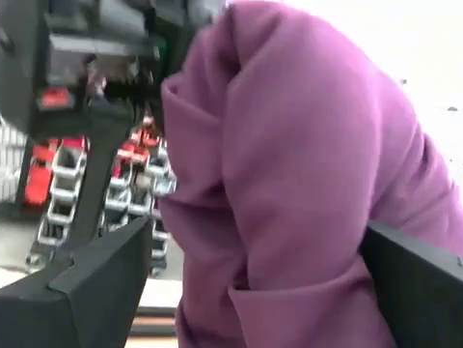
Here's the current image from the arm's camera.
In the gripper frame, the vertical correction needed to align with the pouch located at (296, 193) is 2 centimetres up.
